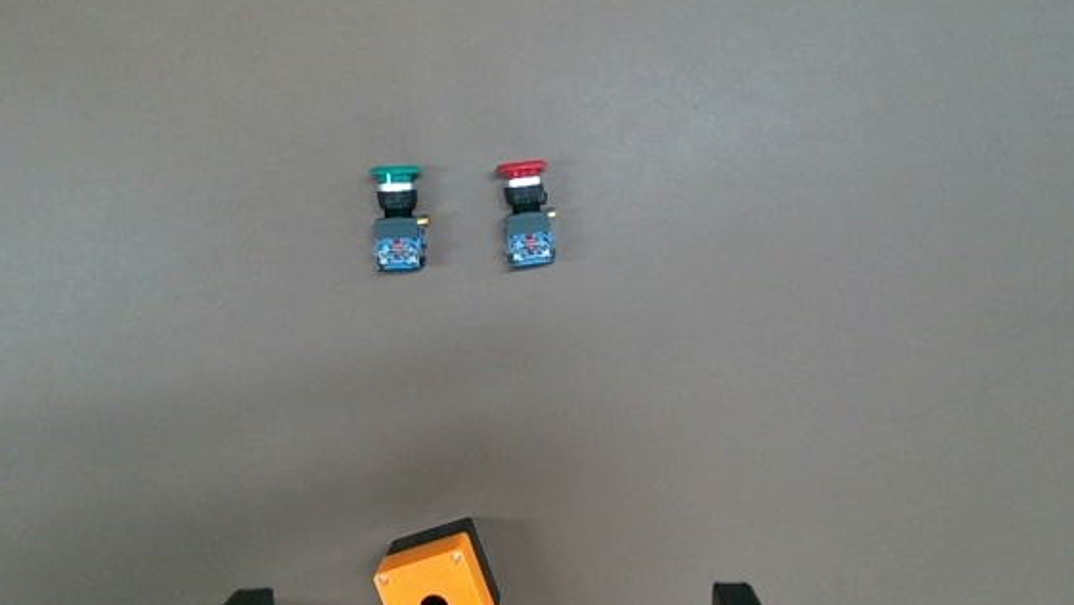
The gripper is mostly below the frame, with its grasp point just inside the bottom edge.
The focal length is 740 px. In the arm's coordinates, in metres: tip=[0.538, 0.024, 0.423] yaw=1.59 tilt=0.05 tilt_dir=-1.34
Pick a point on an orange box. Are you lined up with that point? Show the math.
Orange box: pixel (437, 590)
Spot straight below the gripper: (553, 334)
Gap right in the image ~ -0.089 m
Gap up in the image ~ -0.186 m
Image right, in the arm's axes = (cos(yaw), sin(yaw)) = (cos(1.59), sin(1.59)) = (-0.019, 1.000)
Image up, in the arm's axes = (-sin(yaw), cos(yaw)) = (-1.000, -0.019)
Move = gap right * image right + gap up * image up = -0.089 * (-0.019, 1.000) + (-0.186) * (-1.000, -0.019) = (0.188, -0.085) m
Goal = tip + move = (0.538, 0.024) + (0.188, -0.085) = (0.726, -0.061) m
Distance to move = sqrt(0.188**2 + (-0.085)**2) = 0.206 m
Lined up (within 0.02 m)? 0.206 >= 0.02, so no
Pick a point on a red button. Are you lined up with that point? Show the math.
Red button: pixel (525, 221)
Spot straight below the gripper: (553, 334)
Gap right in the image ~ -0.019 m
Gap up in the image ~ 0.088 m
Image right, in the arm's axes = (cos(yaw), sin(yaw)) = (cos(1.59), sin(1.59)) = (-0.019, 1.000)
Image up, in the arm's axes = (-sin(yaw), cos(yaw)) = (-1.000, -0.019)
Move = gap right * image right + gap up * image up = -0.019 * (-0.019, 1.000) + 0.088 * (-1.000, -0.019) = (-0.088, -0.021) m
Goal = tip + move = (0.538, 0.024) + (-0.088, -0.021) = (0.450, 0.003) m
Distance to move = sqrt((-0.088)**2 + (-0.021)**2) = 0.090 m
Lined up (within 0.02 m)? 0.090 >= 0.02, so no
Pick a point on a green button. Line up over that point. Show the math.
Green button: pixel (395, 221)
Spot straight below the gripper: (553, 334)
Gap right in the image ~ -0.116 m
Gap up in the image ~ 0.090 m
Image right, in the arm's axes = (cos(yaw), sin(yaw)) = (cos(1.59), sin(1.59)) = (-0.019, 1.000)
Image up, in the arm's axes = (-sin(yaw), cos(yaw)) = (-1.000, -0.019)
Move = gap right * image right + gap up * image up = -0.116 * (-0.019, 1.000) + 0.090 * (-1.000, -0.019) = (-0.088, -0.118) m
Goal = tip + move = (0.538, 0.024) + (-0.088, -0.118) = (0.450, -0.094) m
Distance to move = sqrt((-0.088)**2 + (-0.118)**2) = 0.147 m
Already lined up (within 0.02 m)? 0.147 >= 0.02, so no
